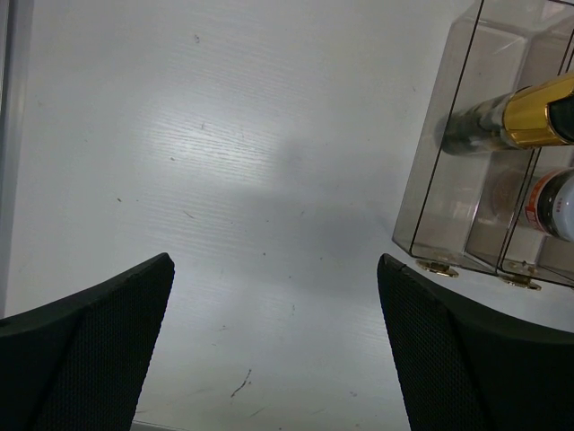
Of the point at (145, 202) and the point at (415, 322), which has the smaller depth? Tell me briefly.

The point at (415, 322), I think.

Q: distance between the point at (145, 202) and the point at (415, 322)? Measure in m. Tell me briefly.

~0.315m

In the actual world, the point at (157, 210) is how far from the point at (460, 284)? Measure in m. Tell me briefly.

0.327m or so.

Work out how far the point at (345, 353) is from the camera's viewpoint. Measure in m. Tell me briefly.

0.384m from the camera.

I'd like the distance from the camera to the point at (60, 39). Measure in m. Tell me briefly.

0.331m from the camera.

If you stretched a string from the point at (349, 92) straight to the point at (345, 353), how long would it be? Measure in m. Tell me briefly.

About 0.273m apart.

